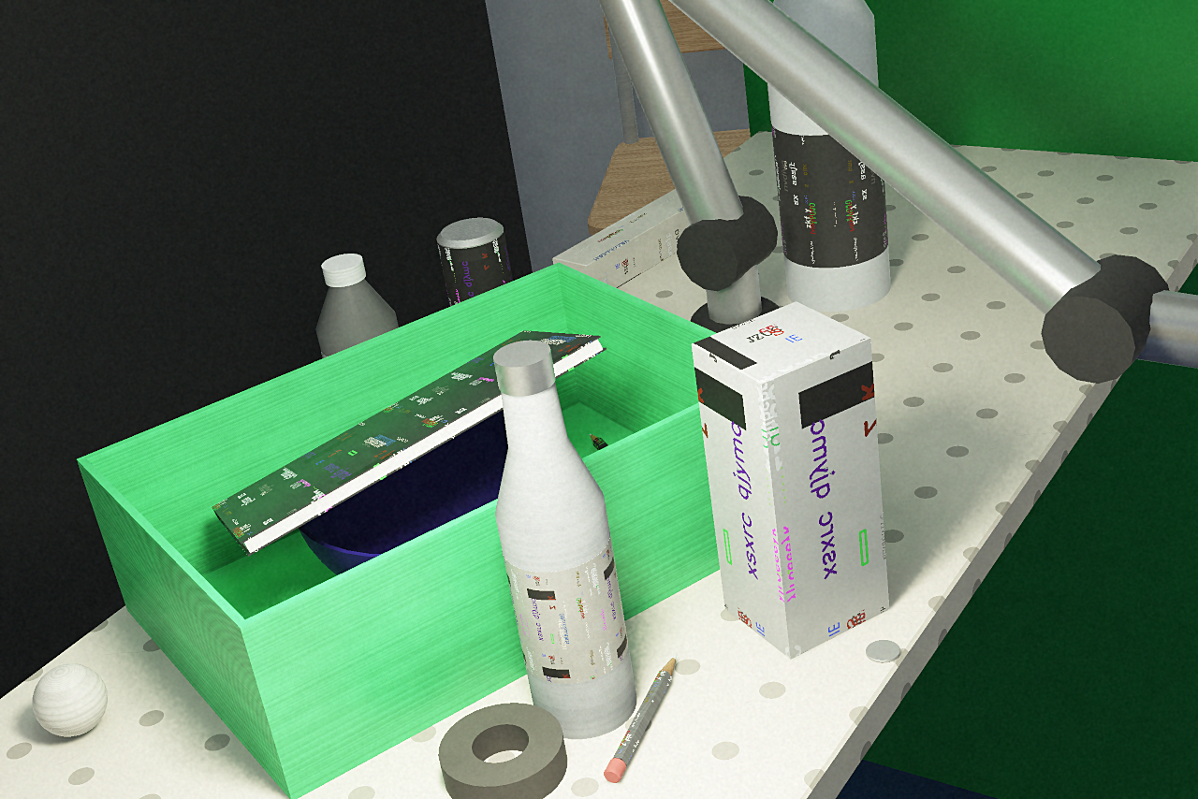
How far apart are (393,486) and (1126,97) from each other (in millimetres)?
831

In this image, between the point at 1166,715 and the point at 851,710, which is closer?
the point at 851,710

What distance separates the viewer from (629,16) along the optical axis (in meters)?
1.21

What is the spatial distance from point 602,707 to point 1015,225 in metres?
0.38

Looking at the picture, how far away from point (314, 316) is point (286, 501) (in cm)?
81.1

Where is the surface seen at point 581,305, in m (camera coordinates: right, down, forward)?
(-0.013, -0.070, 1.211)

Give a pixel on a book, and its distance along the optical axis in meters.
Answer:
[382,444], 0.993 meters

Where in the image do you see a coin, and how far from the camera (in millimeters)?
[883,651], 952 millimeters

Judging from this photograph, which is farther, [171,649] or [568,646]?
[171,649]

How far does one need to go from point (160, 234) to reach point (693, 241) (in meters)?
0.58

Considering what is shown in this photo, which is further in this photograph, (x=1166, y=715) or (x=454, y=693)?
(x=1166, y=715)

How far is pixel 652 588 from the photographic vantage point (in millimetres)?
1022

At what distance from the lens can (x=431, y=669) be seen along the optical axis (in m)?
0.94

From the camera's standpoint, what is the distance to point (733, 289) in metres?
1.27

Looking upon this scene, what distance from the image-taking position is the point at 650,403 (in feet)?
3.88

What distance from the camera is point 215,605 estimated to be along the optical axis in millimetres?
883

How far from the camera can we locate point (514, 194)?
6.651 ft

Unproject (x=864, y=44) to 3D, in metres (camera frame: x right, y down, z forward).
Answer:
(0.206, -0.275, 1.265)

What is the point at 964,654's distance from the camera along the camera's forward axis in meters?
1.97
